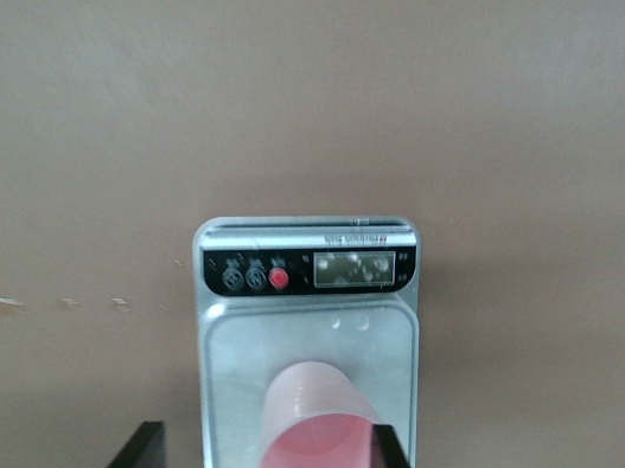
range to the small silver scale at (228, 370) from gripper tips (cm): 14
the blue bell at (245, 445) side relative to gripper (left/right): not in frame
